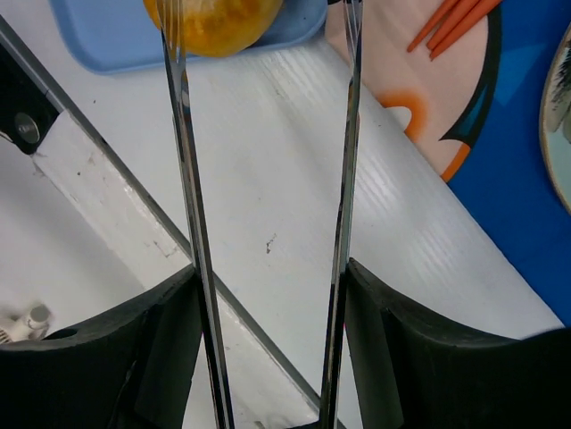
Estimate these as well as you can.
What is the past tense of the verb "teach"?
The past tense of "teach" is "taught".

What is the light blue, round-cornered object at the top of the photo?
Tray

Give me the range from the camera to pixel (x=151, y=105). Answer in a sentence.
Pixel (x=151, y=105) appears at a camera distance of 28.7 cm.

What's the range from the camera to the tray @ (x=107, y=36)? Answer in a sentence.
The camera sees the tray @ (x=107, y=36) at a depth of 26.8 cm.

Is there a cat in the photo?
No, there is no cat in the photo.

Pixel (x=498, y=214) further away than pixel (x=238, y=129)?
nope

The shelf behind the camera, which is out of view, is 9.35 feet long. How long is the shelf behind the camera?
The shelf behind the camera is 9.35 feet long.

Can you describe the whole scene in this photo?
Two shiny metal gripper fingers with black mounts reach over a pale surface. A glossy yellow-orange item rests on a light blue tray at the top, and a colorful blue and peach printed area with orange sticks is at the upper right. Part of a round-edged dish shows at the right edge, and a black object is at the left.

